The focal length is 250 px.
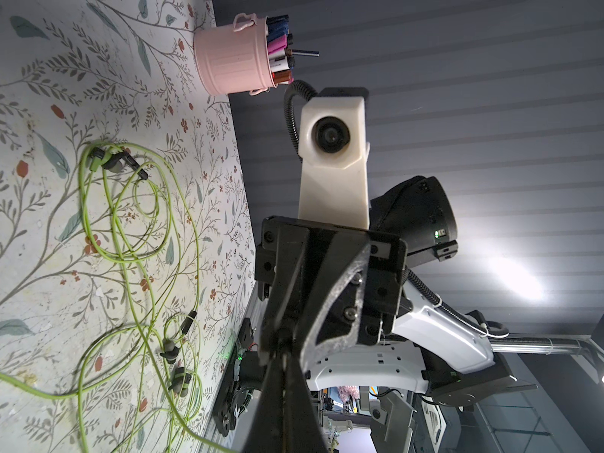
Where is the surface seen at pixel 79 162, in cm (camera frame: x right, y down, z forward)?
(-17.8, -4.8, 18.9)

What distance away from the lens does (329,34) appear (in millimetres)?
519

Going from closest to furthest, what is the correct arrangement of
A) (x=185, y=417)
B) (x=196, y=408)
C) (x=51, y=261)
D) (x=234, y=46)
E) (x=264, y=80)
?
(x=51, y=261), (x=185, y=417), (x=196, y=408), (x=234, y=46), (x=264, y=80)

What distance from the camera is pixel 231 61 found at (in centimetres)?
38.2

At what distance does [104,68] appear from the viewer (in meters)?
0.215

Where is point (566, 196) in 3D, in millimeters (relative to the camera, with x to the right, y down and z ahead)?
(599, -65, 632)

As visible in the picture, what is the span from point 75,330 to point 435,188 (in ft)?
0.979

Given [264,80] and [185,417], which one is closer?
[185,417]

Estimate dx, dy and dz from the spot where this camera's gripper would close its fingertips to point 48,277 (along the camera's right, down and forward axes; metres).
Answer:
(-0.169, -0.017, 0.068)

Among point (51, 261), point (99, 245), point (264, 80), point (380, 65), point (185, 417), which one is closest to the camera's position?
point (51, 261)

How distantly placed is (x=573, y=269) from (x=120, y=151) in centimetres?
100.0

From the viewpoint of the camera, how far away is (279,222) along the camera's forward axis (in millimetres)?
155

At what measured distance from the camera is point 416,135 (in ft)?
1.943

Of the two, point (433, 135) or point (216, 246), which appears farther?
point (433, 135)

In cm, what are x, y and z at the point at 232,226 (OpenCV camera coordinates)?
(-14.5, 0.0, 51.5)

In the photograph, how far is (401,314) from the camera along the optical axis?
284 millimetres

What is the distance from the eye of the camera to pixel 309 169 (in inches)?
6.23

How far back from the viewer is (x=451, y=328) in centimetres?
31.7

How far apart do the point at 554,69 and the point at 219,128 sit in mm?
653

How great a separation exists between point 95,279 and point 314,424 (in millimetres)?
221

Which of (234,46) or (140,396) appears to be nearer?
(140,396)

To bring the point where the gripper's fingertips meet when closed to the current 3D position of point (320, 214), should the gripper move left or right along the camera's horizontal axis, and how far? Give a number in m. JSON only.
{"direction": "right", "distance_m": 0.019}

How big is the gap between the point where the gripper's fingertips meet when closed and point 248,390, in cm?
43.9

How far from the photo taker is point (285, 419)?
0.223ft

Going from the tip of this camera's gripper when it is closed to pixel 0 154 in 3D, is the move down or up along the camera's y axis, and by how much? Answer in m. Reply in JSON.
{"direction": "up", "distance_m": 0.091}

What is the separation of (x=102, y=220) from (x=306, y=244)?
186 mm

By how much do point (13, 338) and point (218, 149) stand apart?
14.75 inches
